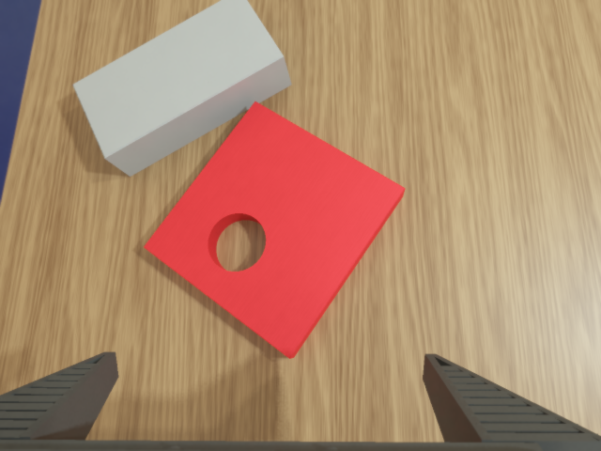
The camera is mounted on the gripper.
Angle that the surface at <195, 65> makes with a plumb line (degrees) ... 90
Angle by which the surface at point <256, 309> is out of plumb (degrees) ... 90
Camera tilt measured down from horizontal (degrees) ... 73
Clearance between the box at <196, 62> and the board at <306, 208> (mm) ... 6
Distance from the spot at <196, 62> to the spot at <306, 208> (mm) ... 108
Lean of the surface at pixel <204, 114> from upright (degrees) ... 0
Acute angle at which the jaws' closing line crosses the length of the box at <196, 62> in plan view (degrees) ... 29
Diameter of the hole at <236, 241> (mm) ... 33
